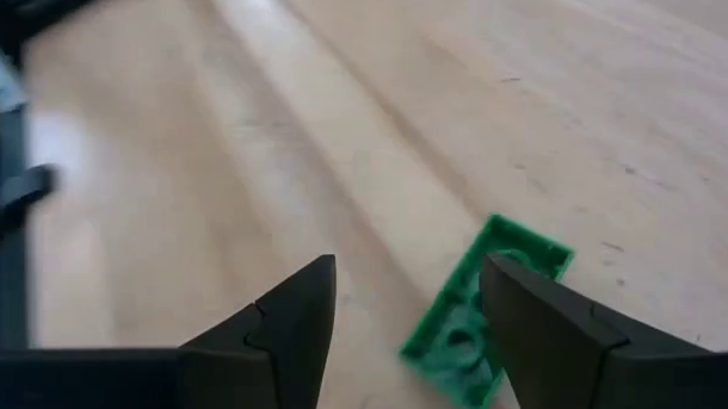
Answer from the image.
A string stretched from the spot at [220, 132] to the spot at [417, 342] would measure 18.2 centimeters.
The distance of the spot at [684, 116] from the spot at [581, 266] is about 8.5 centimeters.
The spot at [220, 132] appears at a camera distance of 24.6 centimeters.
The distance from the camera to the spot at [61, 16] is 39.7 centimeters.
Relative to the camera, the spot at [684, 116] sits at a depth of 16.5 centimeters.
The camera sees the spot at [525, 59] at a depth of 20.5 centimeters.
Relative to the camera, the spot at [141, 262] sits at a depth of 21.4 centimeters.
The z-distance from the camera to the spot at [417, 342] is 13.4 centimeters.
